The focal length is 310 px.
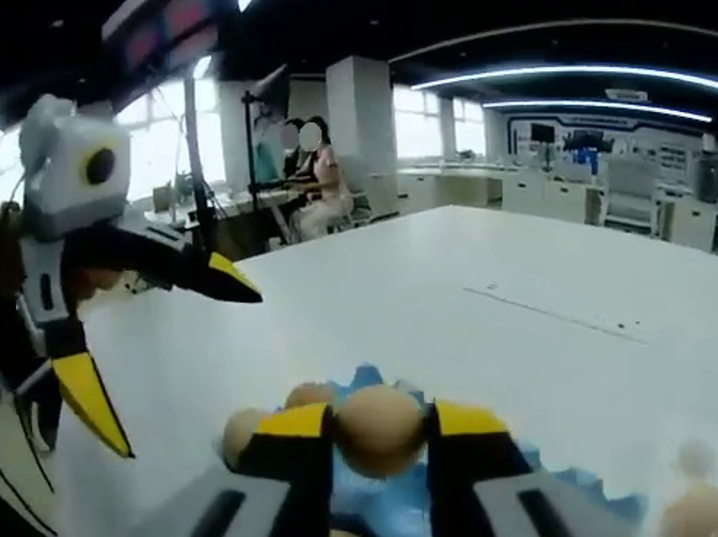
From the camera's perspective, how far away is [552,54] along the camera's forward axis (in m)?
2.94

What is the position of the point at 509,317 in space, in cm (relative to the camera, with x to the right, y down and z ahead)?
(18.4, 6.2, 34.2)

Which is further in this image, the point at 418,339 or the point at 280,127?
the point at 280,127

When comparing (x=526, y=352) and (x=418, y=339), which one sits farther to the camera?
(x=418, y=339)

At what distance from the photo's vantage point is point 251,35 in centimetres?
281.5

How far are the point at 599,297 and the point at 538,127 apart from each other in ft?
18.08

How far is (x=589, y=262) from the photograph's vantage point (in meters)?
0.46

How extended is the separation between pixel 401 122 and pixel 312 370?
222.43 inches

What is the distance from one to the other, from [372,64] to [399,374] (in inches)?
188.05

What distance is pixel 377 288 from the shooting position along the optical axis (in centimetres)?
46.6

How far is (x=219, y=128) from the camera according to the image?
3.82m

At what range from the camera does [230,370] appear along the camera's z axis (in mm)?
298

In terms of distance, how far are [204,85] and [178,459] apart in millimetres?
4877

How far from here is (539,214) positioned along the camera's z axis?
2209mm

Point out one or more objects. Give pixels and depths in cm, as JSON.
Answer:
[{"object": "egg", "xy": [380, 427], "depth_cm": 10.2}]

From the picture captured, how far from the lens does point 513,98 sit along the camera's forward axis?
5.04 m

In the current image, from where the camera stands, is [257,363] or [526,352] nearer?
[526,352]

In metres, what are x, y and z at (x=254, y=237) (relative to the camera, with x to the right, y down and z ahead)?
(-0.763, -0.218, 2.126)
